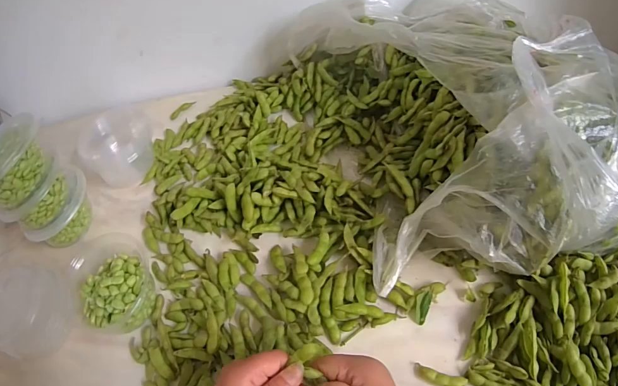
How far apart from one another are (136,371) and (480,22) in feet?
2.132

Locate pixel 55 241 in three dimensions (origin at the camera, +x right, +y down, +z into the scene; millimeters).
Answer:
(-340, 62, 436)

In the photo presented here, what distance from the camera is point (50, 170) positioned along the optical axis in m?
0.382

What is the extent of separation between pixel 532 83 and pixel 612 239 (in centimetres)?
20.3

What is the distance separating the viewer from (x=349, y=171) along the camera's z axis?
1.642ft

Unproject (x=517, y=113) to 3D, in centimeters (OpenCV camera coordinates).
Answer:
(18.2, -7.1, 30.2)

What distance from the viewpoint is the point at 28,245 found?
471 mm

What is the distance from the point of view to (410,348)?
1.148 feet

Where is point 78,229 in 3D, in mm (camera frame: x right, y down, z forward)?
(-310, 47, 452)

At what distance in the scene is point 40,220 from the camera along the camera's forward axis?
0.390 metres

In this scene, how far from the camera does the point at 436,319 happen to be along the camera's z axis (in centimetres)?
36.6

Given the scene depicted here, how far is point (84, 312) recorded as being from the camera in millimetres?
364

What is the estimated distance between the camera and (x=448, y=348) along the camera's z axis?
34.3 centimetres

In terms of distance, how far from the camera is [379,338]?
0.362 meters

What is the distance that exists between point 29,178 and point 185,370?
10.41 inches

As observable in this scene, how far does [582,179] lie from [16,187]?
540 mm
